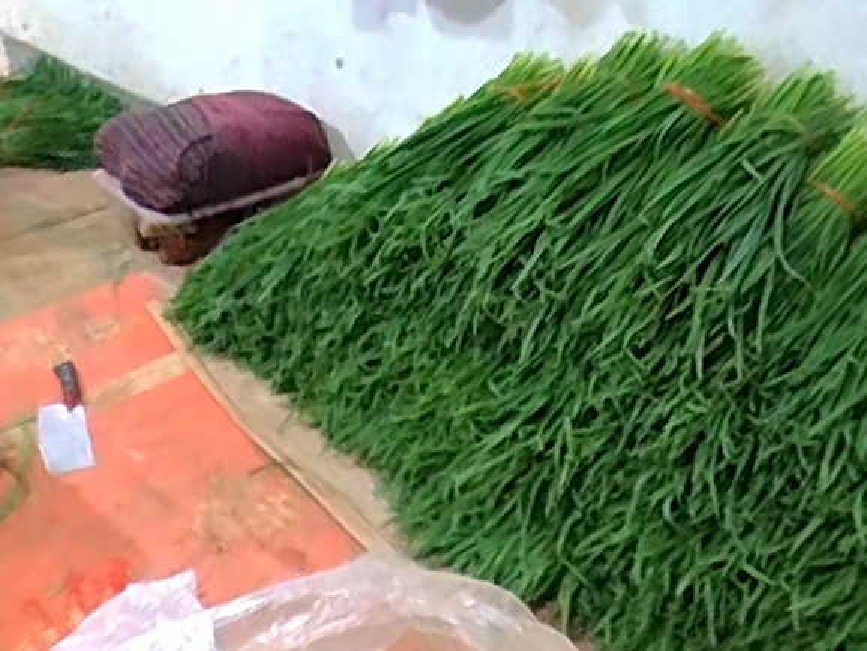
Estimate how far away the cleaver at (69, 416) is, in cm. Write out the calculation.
Endpoints: (55, 364), (77, 470)
Actual size: about 16.9 cm
Size in the image = sqrt((77 - 55)^2 + (470 - 364)^2) = 108 px
Focal length: about 890 px
Depth = focal length * actual size / size in the image = 890 * 16.9 / 108 = 139.3 cm
